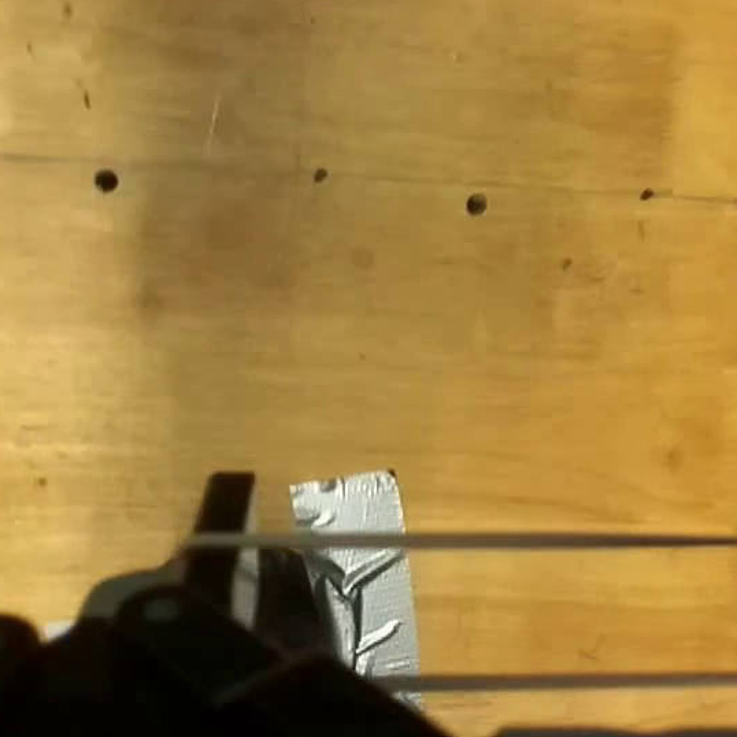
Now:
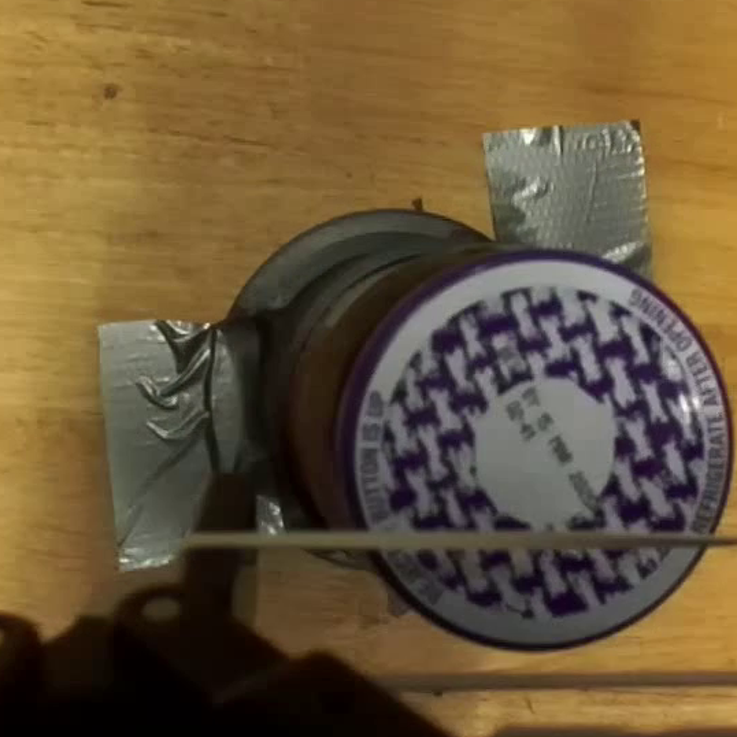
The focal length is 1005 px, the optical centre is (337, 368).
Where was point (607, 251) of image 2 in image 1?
[375, 555]
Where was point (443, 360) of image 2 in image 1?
out of view
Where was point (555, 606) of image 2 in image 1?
out of view
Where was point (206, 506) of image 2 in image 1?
on the gripper
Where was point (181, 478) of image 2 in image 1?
hidden
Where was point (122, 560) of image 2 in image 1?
out of view
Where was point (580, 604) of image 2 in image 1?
out of view
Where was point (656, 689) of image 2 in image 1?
out of view
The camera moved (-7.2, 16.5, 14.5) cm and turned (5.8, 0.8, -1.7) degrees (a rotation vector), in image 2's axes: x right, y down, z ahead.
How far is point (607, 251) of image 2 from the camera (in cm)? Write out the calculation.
Match in image 1: (375, 555)
Lens distortion: small
Without the rotation = (375, 555) rotated by (-5.8, -0.8, 1.7) degrees = (354, 663)
Shift in y = 663 - 251 = 412 px
Pixels from centre = 663 - 368 = 295 px
Depth = (focal length × move down - pixels from centre × move ahead) / shift = (1005 × 16.5 - 295 × 14.5) / 412 = (16582.5 - 4277.5) / 412 = 12305 / 412 = 29.9 cm
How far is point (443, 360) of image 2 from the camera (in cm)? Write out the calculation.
Match in image 1: out of view, so can't triangulate
Depth ≈ 15.7 cm
